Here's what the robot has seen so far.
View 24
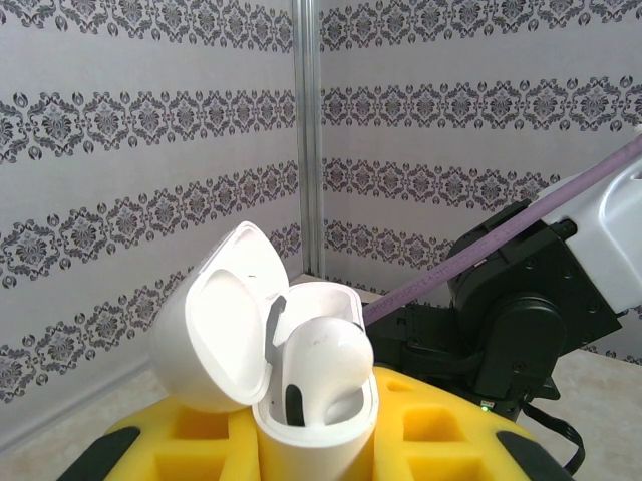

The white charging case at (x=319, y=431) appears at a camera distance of 0.060 metres.
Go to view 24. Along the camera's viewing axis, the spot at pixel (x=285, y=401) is 0.063 metres out.
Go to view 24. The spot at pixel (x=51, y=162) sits 0.451 metres from the camera.
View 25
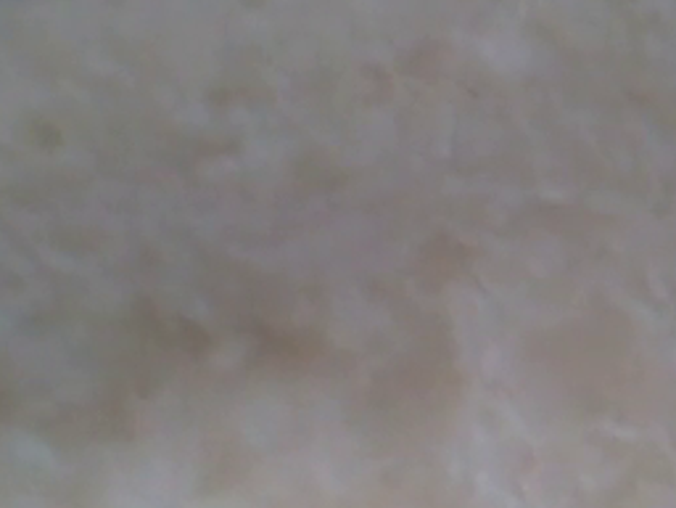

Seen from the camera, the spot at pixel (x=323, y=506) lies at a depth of 0.380 metres.
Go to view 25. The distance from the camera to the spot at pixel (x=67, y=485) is 0.371 metres.
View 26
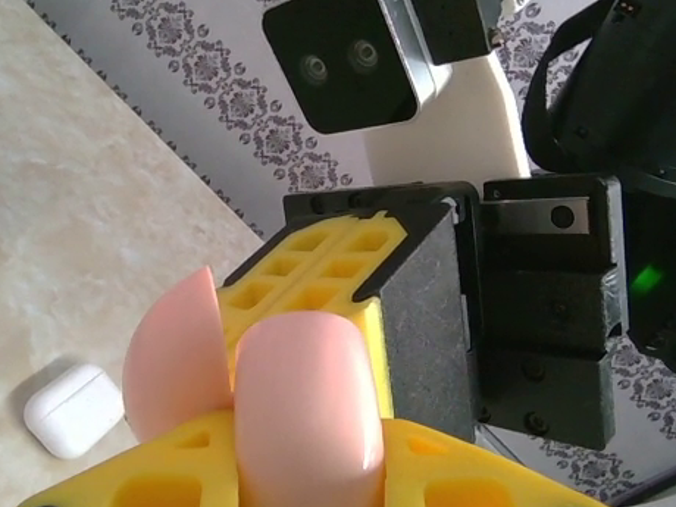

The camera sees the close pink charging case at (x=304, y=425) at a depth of 0.071 metres.
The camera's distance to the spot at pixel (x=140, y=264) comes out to 0.477 metres.
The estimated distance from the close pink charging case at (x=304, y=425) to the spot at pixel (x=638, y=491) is 0.860 metres.
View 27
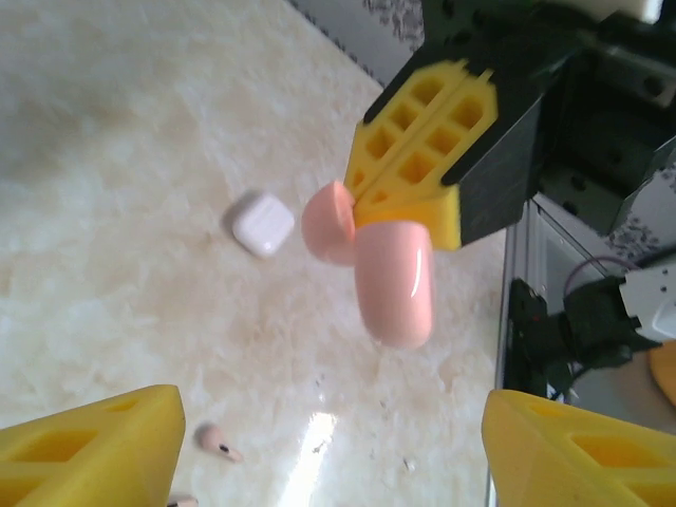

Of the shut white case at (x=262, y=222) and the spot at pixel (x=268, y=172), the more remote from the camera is the spot at pixel (x=268, y=172).
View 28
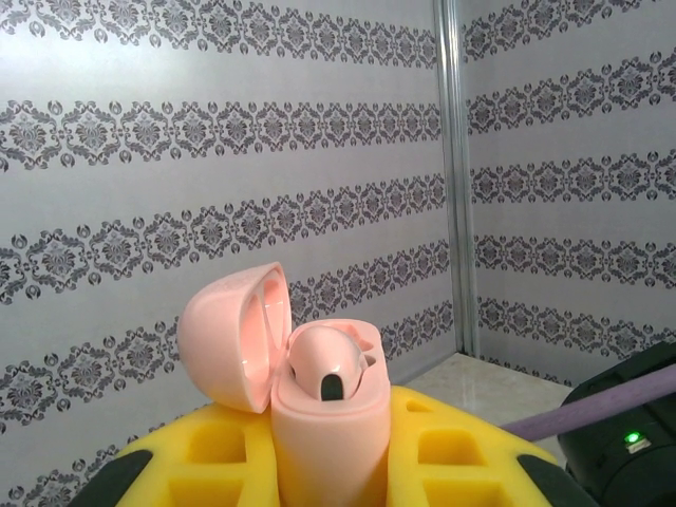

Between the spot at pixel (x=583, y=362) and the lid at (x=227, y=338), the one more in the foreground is the lid at (x=227, y=338).
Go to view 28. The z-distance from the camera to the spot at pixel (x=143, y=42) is 0.492 metres.
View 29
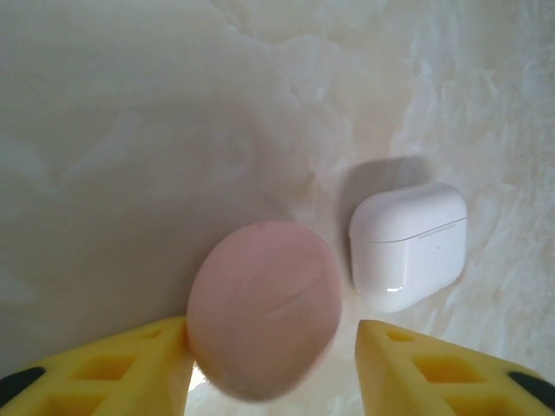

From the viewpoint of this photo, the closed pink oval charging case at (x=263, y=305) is 0.085 metres away.
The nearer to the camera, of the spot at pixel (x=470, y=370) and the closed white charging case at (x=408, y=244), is the spot at pixel (x=470, y=370).
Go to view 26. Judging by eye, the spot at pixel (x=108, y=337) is 0.405 metres from the camera.
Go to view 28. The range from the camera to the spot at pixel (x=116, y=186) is 0.486 metres.
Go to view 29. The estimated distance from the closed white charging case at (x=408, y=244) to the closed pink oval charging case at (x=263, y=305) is 0.061 metres.
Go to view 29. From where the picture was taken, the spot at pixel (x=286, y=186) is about 0.111 metres away.
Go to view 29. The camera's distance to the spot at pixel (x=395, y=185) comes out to 0.144 metres.
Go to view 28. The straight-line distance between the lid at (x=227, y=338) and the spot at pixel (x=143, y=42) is 0.547 metres.
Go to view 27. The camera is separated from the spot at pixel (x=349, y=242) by 0.125 metres.
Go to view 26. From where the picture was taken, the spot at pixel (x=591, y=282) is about 0.143 metres away.
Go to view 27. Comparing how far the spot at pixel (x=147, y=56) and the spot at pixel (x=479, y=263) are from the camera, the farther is the spot at pixel (x=479, y=263).
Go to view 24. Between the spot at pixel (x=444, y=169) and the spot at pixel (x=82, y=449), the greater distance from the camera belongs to the spot at pixel (x=444, y=169).
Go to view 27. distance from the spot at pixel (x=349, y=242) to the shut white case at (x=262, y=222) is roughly 0.250 metres
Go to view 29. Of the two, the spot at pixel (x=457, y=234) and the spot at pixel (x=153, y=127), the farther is the spot at pixel (x=457, y=234).
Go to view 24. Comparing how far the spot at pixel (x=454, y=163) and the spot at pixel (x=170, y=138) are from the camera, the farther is the spot at pixel (x=454, y=163).
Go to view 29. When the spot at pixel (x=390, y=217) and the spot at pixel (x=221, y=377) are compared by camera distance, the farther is the spot at pixel (x=390, y=217).
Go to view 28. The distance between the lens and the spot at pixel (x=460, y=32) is 0.783 metres.
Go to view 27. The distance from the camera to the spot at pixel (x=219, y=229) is 0.360 metres.
